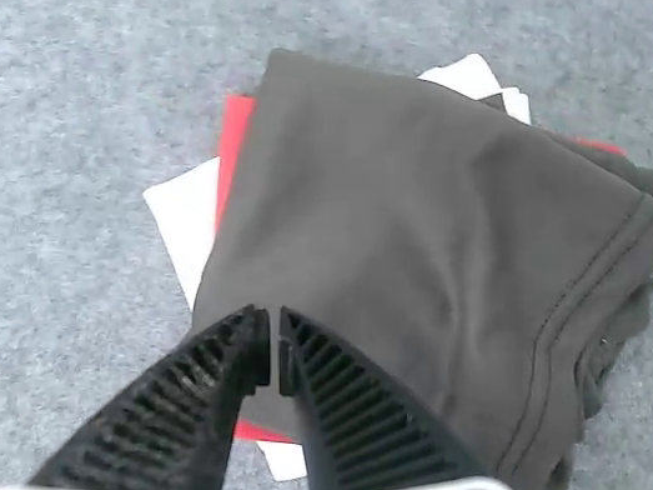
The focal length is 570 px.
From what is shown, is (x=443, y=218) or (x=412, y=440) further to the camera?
(x=443, y=218)

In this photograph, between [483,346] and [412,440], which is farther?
[483,346]

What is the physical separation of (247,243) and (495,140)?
10.4 centimetres

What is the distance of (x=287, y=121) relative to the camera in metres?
0.231

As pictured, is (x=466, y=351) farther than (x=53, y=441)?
No

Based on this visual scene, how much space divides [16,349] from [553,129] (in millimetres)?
272

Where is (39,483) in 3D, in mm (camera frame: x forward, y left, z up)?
(79, 41, -34)

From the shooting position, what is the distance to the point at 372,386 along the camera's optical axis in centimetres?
10.6

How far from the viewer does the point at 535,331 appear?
8.74 inches

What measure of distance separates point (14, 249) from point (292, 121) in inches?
5.75

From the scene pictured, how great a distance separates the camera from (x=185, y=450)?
0.088 m

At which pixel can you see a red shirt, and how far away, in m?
(235, 143), 0.244 m

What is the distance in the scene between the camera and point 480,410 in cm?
22.2

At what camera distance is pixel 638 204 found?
0.211 meters

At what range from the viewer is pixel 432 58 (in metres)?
0.266

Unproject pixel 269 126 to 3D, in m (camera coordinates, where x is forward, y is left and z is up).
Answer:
(0.233, 0.024, 0.049)

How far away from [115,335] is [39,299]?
40 mm

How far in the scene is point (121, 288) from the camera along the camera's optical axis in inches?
10.40

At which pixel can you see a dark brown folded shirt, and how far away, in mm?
(412, 243), 227 mm
